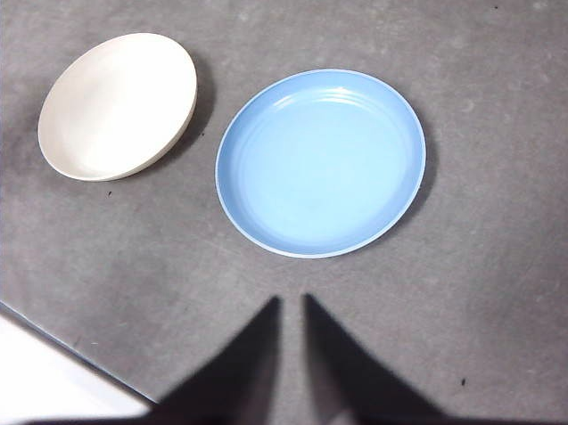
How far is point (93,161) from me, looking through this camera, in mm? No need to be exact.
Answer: 467 millimetres
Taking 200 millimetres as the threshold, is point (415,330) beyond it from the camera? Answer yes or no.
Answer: Yes
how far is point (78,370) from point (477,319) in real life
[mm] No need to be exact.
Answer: 357 millimetres
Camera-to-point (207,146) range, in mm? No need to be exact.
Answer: 446 millimetres
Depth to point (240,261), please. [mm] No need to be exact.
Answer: 387 millimetres
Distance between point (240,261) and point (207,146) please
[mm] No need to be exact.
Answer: 141 millimetres
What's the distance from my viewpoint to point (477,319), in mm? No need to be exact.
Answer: 319 millimetres
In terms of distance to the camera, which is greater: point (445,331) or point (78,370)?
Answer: Point (78,370)
